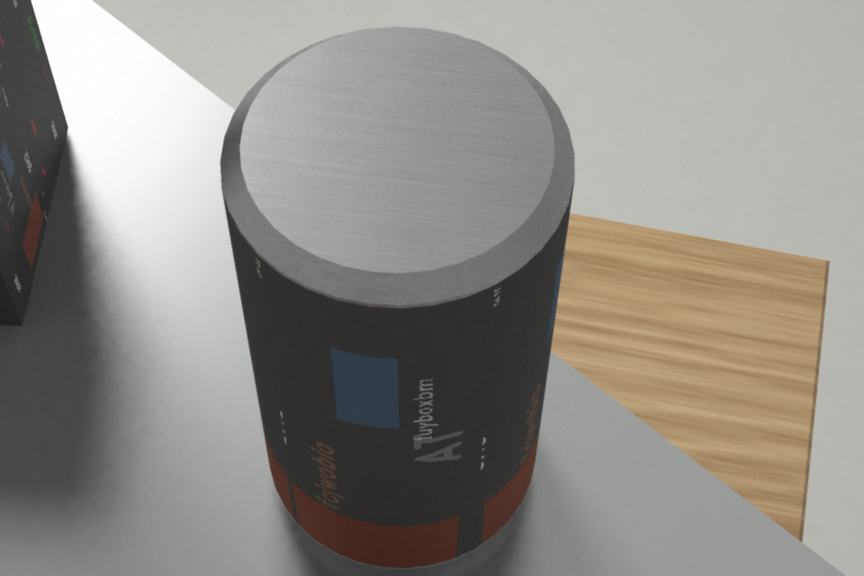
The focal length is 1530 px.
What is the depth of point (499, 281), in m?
0.27
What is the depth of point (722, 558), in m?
0.37
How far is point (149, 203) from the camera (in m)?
0.43
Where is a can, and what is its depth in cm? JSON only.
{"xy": [399, 284], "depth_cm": 26.7}
